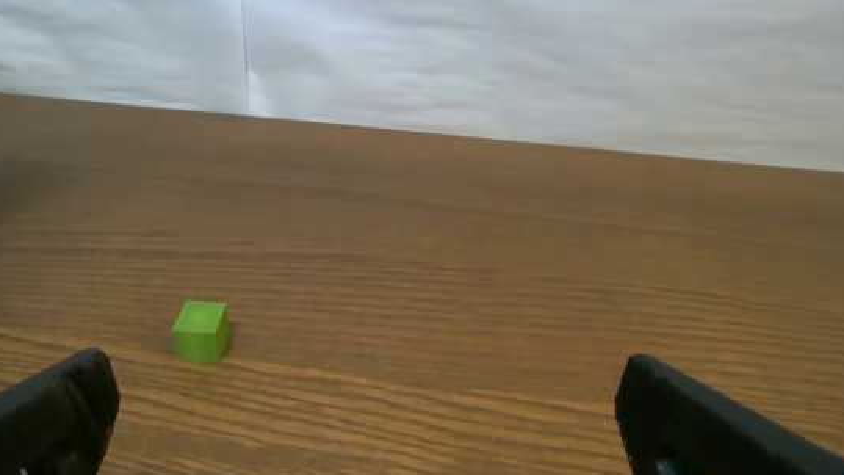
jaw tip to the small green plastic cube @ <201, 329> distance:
23.4 cm
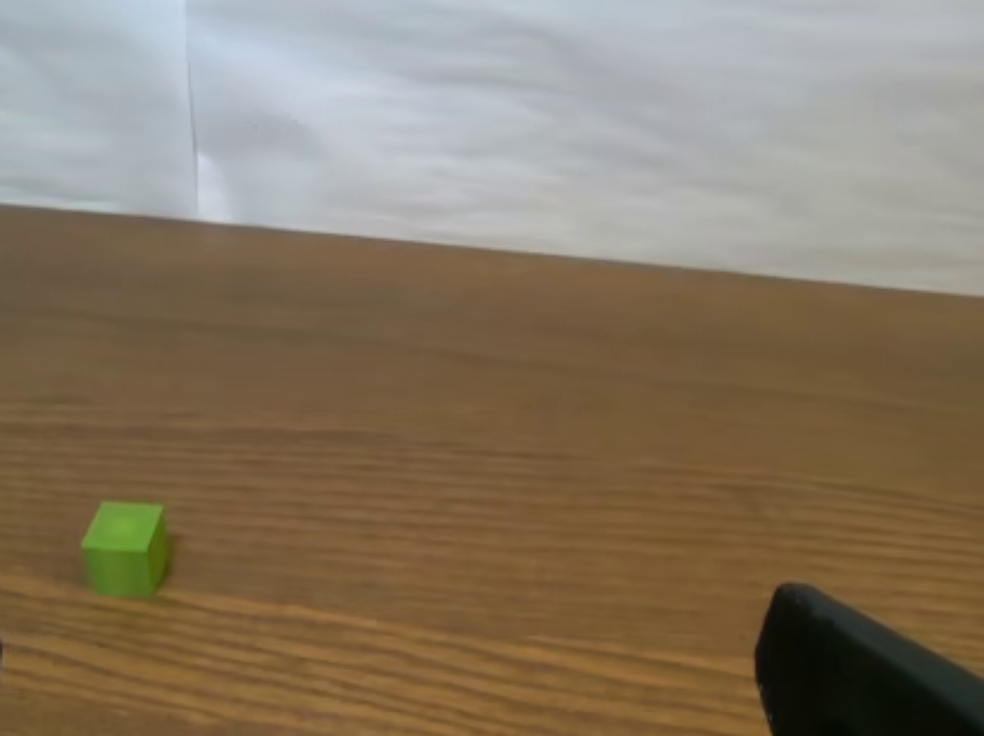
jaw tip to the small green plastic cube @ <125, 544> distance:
23.4 cm
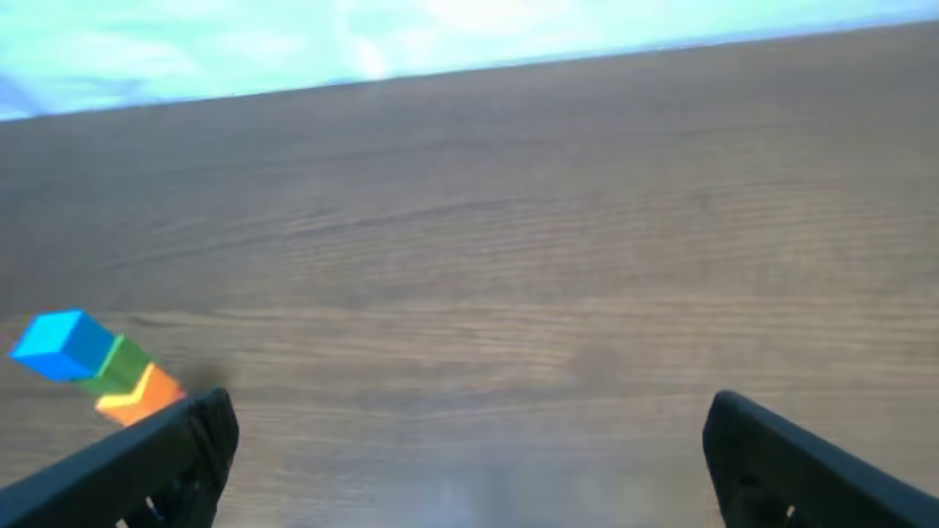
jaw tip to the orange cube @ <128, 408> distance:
33.6 cm
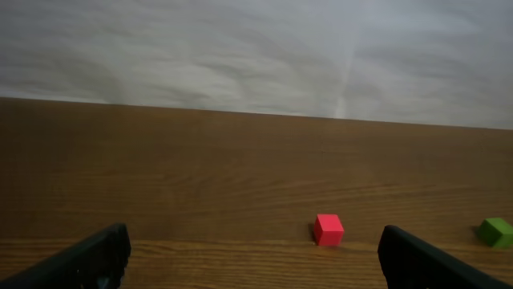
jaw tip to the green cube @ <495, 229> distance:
40.0 cm
